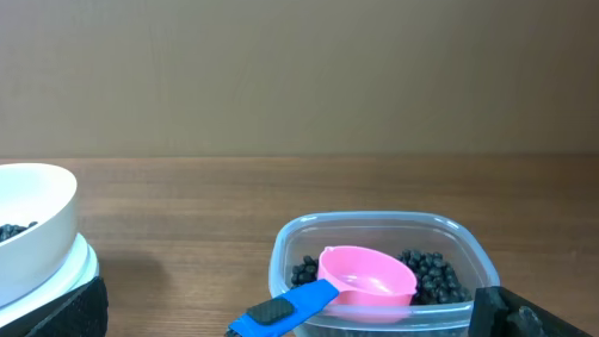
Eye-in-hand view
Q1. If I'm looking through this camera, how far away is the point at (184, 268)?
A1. I'd estimate 39.6 cm.

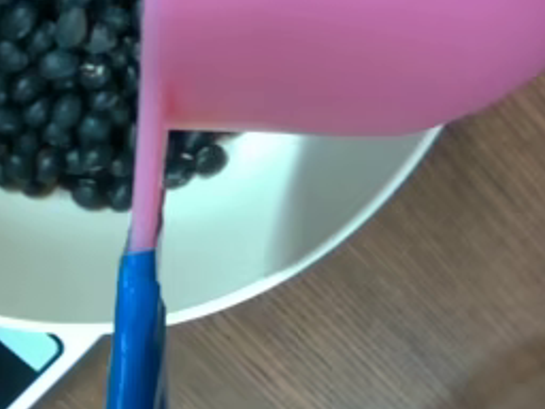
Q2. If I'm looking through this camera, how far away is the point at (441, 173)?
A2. I'd estimate 26.6 cm.

